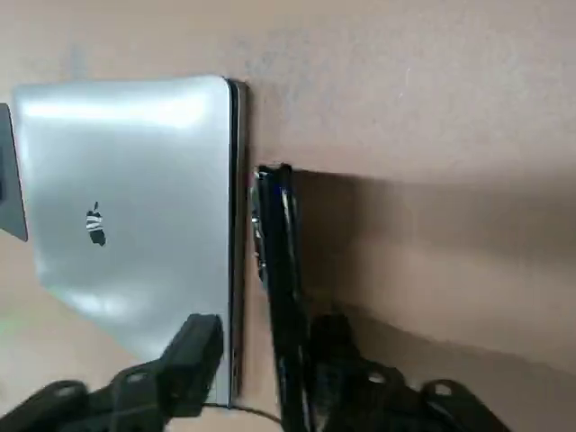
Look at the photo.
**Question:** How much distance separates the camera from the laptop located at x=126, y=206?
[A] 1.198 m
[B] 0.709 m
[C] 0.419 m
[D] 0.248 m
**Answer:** [D]

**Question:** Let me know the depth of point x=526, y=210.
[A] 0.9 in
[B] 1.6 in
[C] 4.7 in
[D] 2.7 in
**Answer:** [C]

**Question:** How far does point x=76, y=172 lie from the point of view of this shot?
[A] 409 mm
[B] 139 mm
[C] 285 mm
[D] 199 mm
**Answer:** [C]

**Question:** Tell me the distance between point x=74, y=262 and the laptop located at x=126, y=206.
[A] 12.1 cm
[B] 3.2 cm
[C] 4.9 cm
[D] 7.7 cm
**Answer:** [A]

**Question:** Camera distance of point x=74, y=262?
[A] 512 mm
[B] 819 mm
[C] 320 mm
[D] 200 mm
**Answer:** [C]

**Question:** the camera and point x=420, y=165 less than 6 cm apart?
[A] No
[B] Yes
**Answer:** [A]

